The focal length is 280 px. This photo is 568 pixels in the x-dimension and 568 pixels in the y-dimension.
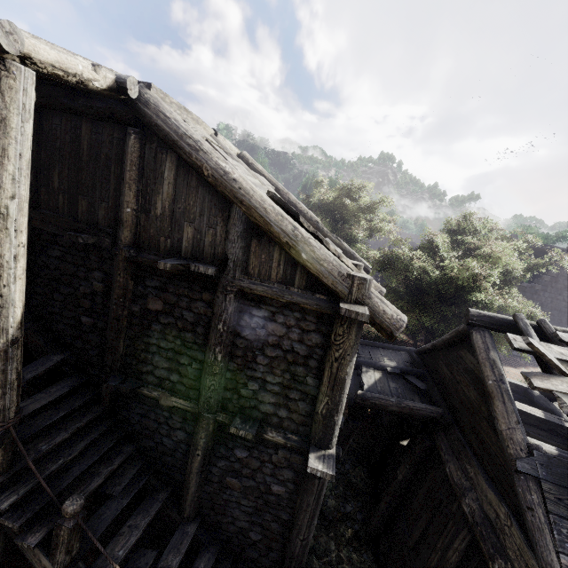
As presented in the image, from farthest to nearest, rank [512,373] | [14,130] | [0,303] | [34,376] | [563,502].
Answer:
[512,373] > [34,376] > [563,502] > [0,303] > [14,130]

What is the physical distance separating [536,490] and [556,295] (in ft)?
82.7

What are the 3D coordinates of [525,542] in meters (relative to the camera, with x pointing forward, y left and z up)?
(4.26, -3.63, -3.88)

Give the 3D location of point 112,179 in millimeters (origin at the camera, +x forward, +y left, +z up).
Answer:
(5789, 3501, 2126)

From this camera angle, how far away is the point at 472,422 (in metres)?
6.43

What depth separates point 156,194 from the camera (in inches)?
223

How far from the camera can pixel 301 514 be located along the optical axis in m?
5.86

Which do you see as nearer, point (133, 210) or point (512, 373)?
point (133, 210)

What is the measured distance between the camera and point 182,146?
5.24 metres

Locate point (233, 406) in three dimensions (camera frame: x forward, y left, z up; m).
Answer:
(5.91, 1.04, -2.56)

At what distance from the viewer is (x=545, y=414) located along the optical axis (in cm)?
906

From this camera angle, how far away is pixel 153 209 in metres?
5.73

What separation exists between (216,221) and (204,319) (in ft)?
6.54

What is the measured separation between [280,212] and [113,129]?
376 centimetres

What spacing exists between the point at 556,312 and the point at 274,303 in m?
27.9

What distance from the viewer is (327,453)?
5.39 meters

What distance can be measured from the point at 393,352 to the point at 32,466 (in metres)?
11.2

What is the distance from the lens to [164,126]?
5.22m

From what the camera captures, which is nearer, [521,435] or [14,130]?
[14,130]

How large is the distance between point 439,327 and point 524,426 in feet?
17.1

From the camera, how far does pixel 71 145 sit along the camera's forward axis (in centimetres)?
583

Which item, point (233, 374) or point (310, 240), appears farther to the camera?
point (233, 374)

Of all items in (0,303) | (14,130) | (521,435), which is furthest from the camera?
(521,435)
